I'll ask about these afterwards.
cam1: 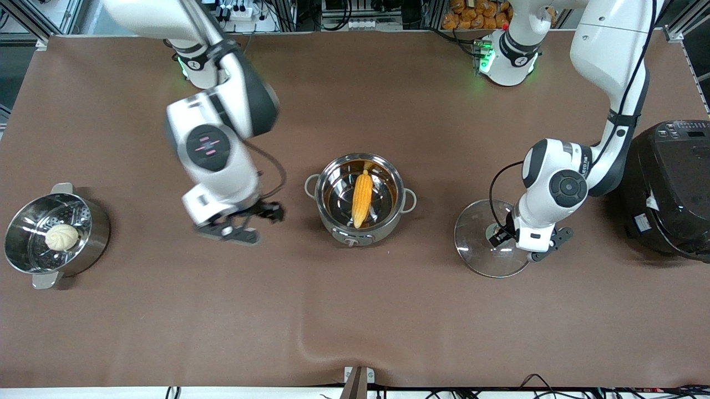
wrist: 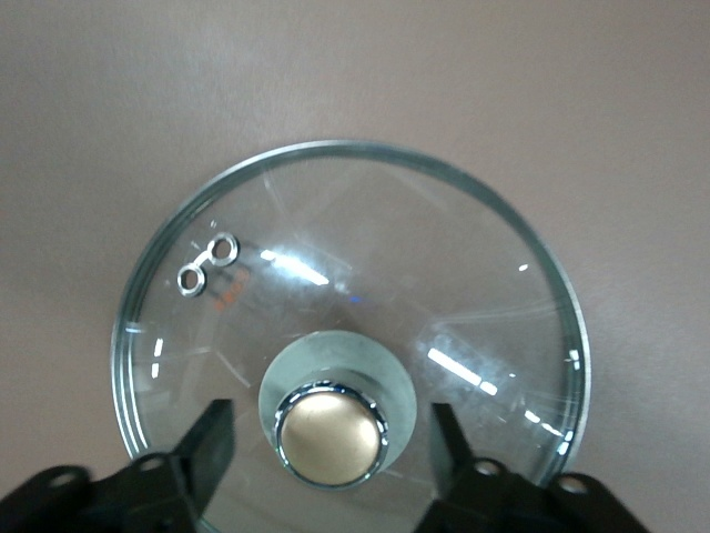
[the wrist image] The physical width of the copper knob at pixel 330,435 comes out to 4.2 cm.
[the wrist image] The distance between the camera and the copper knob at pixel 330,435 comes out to 16.4 cm.
